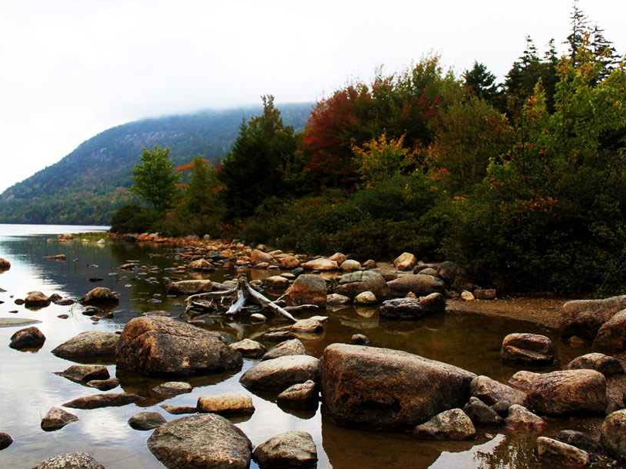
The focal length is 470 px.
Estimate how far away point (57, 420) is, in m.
4.82
